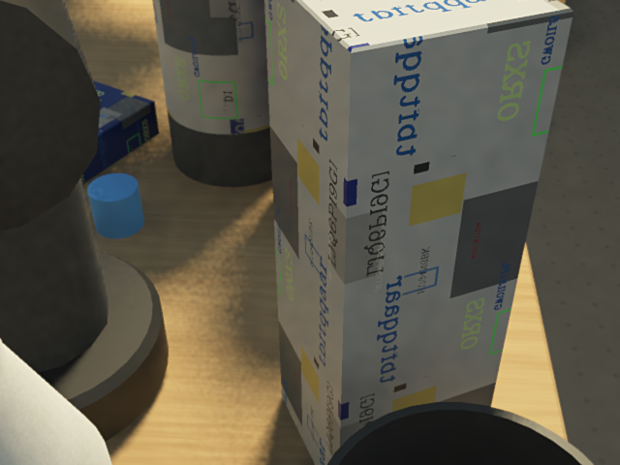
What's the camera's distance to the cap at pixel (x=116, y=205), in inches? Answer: 18 inches.
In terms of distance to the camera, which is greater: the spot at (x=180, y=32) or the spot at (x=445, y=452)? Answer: The spot at (x=180, y=32) is the farther one.
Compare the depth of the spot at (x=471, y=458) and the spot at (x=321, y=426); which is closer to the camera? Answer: The spot at (x=471, y=458) is in front.
